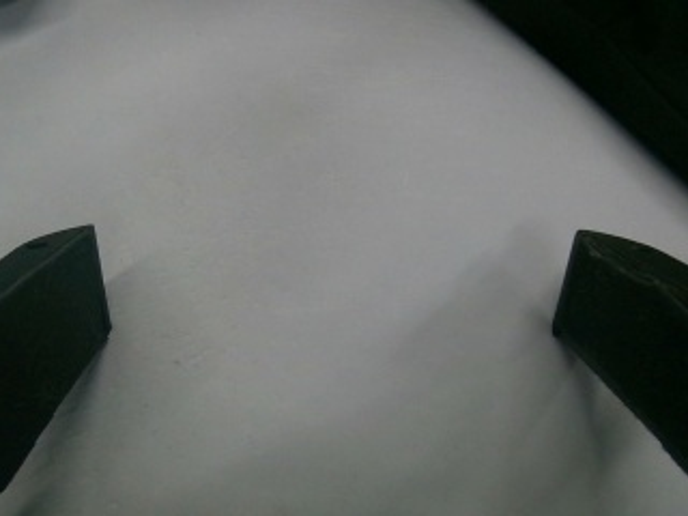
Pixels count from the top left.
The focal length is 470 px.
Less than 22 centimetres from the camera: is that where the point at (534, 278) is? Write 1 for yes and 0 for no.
1

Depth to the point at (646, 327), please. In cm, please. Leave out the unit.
7.2

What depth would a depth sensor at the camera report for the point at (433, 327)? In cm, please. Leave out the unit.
10.0

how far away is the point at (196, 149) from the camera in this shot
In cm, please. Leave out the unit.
11.1

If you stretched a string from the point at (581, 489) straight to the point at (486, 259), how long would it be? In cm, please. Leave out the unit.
4.8

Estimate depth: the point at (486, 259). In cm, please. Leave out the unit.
10.8

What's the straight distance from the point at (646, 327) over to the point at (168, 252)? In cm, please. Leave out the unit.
8.8

